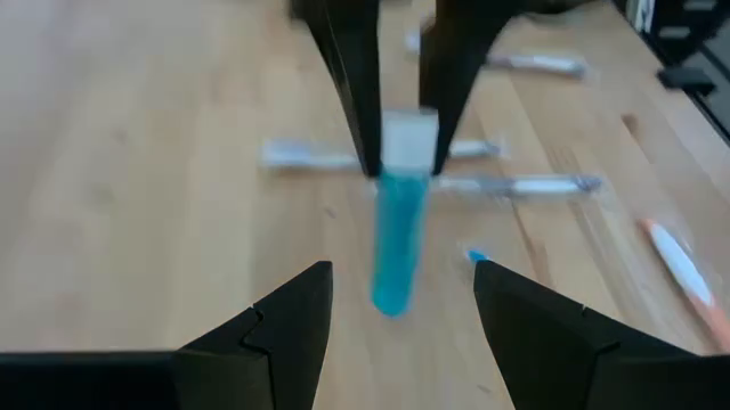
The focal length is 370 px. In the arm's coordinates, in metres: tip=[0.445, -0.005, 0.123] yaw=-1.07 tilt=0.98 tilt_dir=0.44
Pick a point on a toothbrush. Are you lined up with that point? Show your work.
Toothbrush: at (680, 265)
Going straight down, the gripper lands at: (368, 366)
Error right in the image ≈ 0.217 m
Error up in the image ≈ 0.067 m
Image right, in the arm's axes = (cos(yaw), sin(yaw)) = (cos(-1.07), sin(-1.07)) = (0.480, -0.877)
Image up, in the arm's axes = (-sin(yaw), cos(yaw)) = (0.877, 0.480)
Move = error right * image right + error up * image up = 0.217 * (0.480, -0.877) + 0.067 * (0.877, 0.480) = (0.163, -0.158) m
Target = tip + move = (0.445, -0.005) + (0.163, -0.158) = (0.608, -0.163) m
Length of the move = sqrt(0.163^2 + (-0.158)^2) = 0.227 m
Lined up (within 0.02 m)? 0.227 >= 0.02, so no
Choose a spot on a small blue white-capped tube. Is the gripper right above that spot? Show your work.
Small blue white-capped tube: at (408, 125)
Going straight down, the gripper lands at: (368, 366)
Error right in the image ≈ 0.005 m
Error up in the image ≈ 0.058 m
Image right, in the arm's axes = (cos(yaw), sin(yaw)) = (cos(-1.07), sin(-1.07)) = (0.480, -0.877)
Image up, in the arm's axes = (-sin(yaw), cos(yaw)) = (0.877, 0.480)
Move = error right * image right + error up * image up = 0.005 * (0.480, -0.877) + 0.058 * (0.877, 0.480) = (0.053, 0.023) m
Target = tip + move = (0.445, -0.005) + (0.053, 0.023) = (0.498, 0.018) m
Length of the move = sqrt(0.053^2 + 0.023^2) = 0.058 m
Lined up (within 0.02 m)? 0.058 >= 0.02, so no
